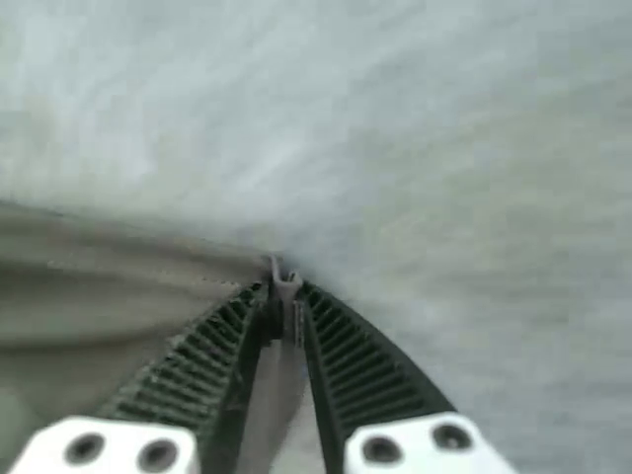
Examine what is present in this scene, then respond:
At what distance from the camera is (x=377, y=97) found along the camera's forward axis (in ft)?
0.359

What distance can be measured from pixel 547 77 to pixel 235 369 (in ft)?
0.318

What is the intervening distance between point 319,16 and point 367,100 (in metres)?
0.022

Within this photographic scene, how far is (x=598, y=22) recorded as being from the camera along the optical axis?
0.100 m

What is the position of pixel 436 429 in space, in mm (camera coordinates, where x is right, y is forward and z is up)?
(22, 78, -34)

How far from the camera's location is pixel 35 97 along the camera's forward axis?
0.115 m

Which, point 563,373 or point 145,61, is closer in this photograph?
point 145,61

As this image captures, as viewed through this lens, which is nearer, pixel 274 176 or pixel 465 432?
pixel 465 432

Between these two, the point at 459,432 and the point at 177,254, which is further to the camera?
the point at 177,254

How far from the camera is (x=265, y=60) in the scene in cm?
10.8

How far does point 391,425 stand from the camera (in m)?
0.078

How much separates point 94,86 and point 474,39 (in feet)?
0.303

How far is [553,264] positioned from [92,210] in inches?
5.04

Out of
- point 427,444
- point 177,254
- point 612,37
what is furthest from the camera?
point 177,254

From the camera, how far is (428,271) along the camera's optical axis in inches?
4.97

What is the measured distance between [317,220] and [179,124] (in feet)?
0.143

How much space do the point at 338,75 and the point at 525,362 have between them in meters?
0.100

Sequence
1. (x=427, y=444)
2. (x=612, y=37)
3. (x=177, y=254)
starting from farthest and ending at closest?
(x=177, y=254)
(x=612, y=37)
(x=427, y=444)

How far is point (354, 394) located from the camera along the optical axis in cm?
8.8

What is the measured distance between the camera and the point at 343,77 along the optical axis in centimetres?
10.8

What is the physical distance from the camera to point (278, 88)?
110 mm

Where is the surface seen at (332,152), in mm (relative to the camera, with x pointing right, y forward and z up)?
(5, 115, 20)

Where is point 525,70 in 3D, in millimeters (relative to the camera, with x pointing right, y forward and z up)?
(50, 105, 38)
